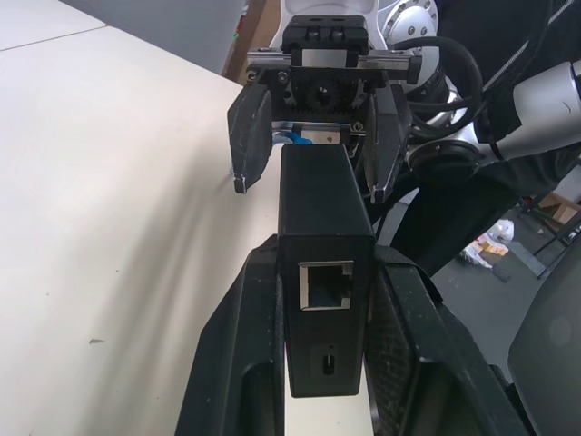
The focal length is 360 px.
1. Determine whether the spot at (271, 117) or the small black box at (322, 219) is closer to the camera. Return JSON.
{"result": "small black box at (322, 219)"}
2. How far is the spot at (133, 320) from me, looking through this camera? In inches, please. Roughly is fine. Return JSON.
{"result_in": 8}
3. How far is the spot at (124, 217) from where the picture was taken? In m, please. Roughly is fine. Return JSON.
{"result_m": 0.27}
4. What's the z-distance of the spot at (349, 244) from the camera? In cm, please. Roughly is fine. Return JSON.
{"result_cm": 8}
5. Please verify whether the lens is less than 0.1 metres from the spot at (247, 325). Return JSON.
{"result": true}
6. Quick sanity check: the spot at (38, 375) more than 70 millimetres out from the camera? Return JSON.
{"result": true}
